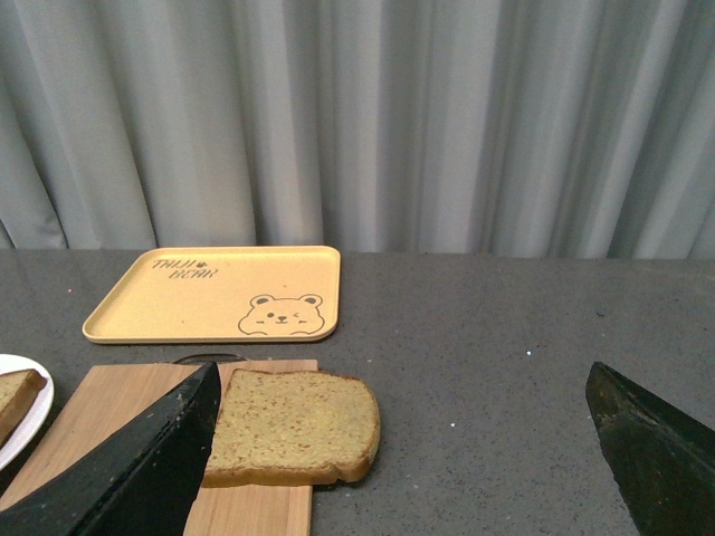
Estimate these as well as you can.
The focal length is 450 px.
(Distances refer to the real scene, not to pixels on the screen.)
How far would I have to move to get from the spot at [31, 217] to the spot at [227, 151] in a straight line?
344 mm.
How far away does the spot at [227, 151] sit from the point where this was shot?
651 mm.
Okay, the spot at [483, 117] versus the spot at [393, 375]: which one's closer to the camera?
The spot at [393, 375].
